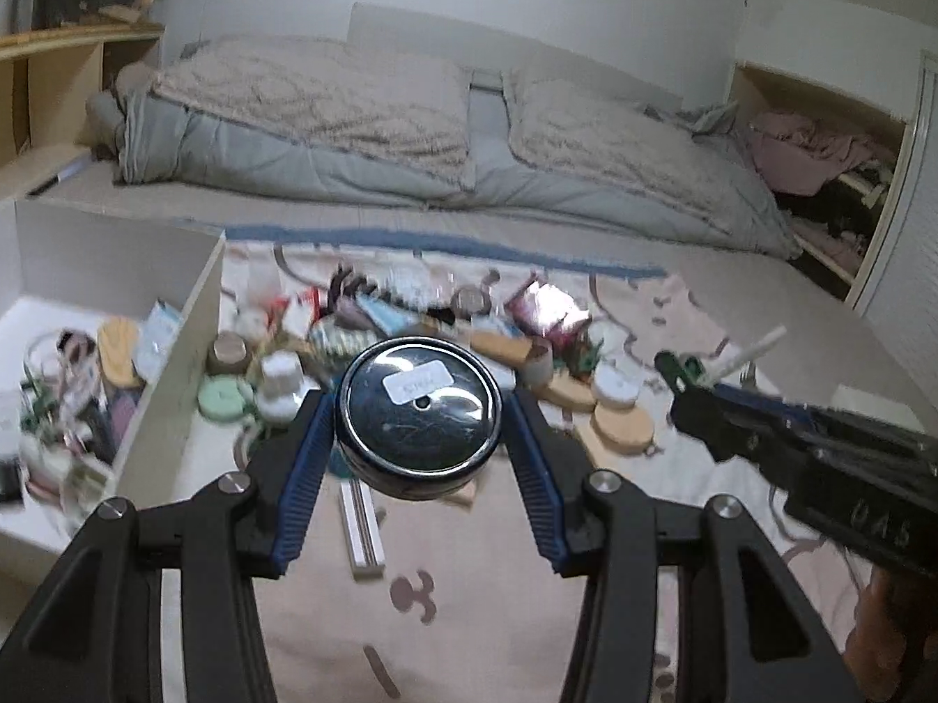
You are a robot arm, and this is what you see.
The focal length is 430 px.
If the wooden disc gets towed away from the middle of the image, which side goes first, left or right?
Left.
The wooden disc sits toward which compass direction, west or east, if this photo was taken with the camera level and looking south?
East.
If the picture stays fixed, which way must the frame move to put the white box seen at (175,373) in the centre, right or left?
Left.
